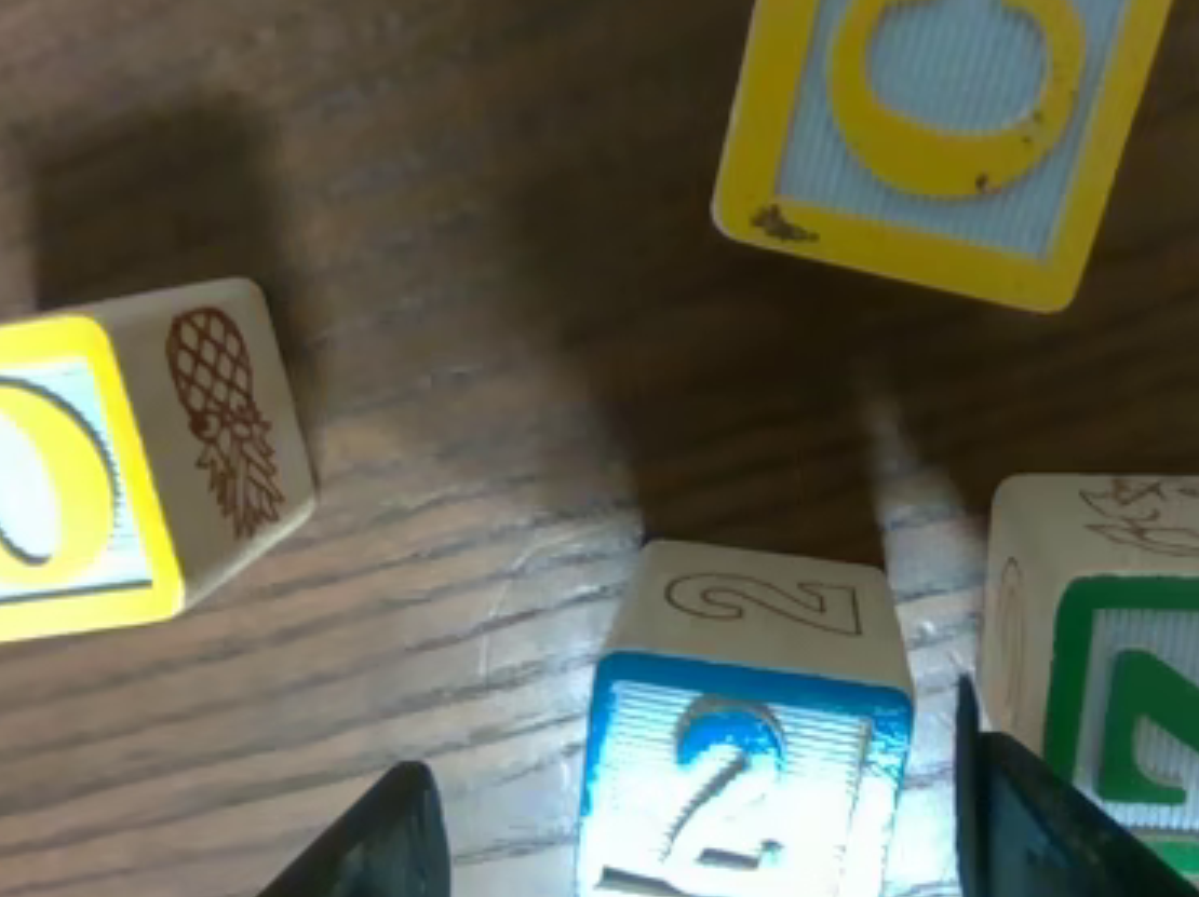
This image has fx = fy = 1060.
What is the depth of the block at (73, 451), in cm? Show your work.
Physical span ≈ 3.0 cm
Opposite edges: (45, 314), (109, 625)
Span in pixels = √((109 - 45)² + (625 - 314)²) = 318 px
Distance from the camera = focal length · physical span / span in pixels = 1060 · 3.0 / 318 = 10.0 cm
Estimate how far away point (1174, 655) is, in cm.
9.1
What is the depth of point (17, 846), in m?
0.15
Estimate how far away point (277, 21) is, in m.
0.11
